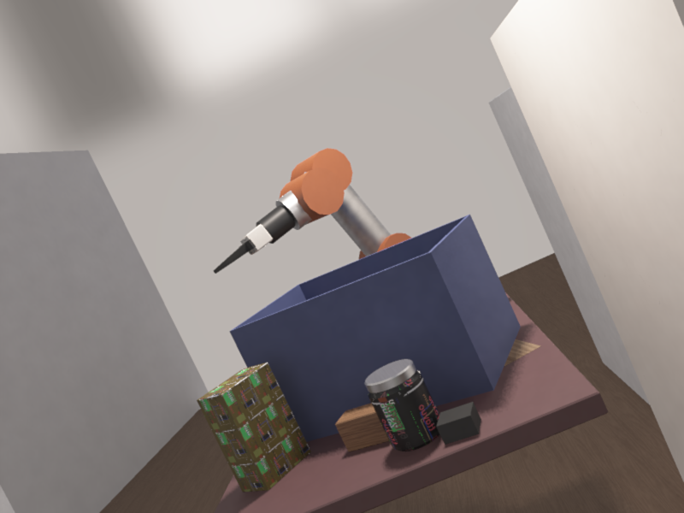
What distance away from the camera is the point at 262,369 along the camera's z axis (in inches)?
41.30

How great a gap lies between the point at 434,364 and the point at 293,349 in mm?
232

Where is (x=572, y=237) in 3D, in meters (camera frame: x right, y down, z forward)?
(0.854, -0.071, 2.523)

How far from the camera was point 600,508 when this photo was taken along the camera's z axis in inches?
81.05

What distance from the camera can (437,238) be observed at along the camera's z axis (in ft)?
4.00

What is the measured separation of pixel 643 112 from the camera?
0.97 m

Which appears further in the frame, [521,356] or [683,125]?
[521,356]

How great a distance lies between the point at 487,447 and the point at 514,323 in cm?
38.0

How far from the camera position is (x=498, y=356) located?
1045 mm

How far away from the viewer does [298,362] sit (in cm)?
109.4

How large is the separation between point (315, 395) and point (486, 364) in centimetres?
28.5

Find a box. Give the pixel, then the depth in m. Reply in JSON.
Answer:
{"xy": [254, 427], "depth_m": 1.010}

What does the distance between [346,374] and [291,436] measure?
0.13 metres

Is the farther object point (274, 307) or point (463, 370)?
point (274, 307)

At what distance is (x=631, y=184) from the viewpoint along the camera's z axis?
3.785 ft

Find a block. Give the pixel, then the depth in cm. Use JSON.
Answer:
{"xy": [361, 428], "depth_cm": 98.2}

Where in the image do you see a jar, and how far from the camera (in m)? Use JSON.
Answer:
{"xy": [403, 405], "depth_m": 0.889}

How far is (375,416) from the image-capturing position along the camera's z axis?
3.176 ft

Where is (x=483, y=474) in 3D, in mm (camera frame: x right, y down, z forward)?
(537, 829, 2581)

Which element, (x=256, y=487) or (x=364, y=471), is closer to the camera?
(x=364, y=471)
